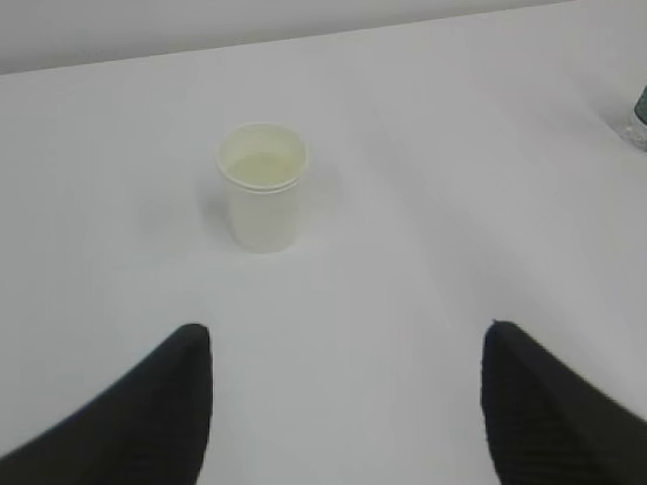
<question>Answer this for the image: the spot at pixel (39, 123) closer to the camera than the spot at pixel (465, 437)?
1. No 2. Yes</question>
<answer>1.</answer>
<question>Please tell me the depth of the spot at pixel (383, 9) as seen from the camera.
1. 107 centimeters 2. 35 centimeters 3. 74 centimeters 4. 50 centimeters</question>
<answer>3.</answer>
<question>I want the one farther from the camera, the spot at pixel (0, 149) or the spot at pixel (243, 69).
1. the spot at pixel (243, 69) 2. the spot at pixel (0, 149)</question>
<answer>1.</answer>
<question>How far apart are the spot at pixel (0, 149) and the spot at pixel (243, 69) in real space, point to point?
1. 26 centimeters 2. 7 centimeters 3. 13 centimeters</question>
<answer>1.</answer>
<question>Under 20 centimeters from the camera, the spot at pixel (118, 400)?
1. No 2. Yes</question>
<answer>2.</answer>
